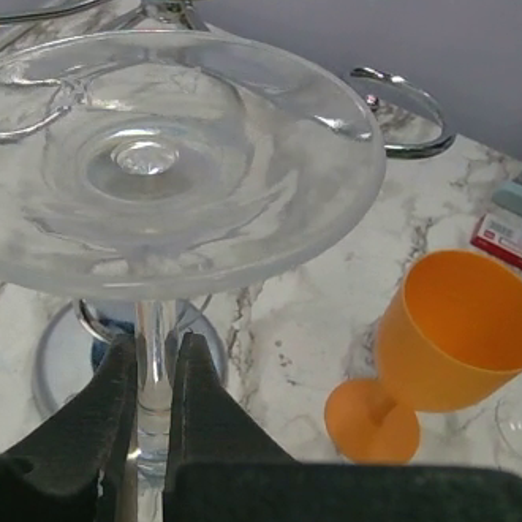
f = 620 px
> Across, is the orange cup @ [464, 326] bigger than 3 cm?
Yep
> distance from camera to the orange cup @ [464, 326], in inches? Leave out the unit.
15.7
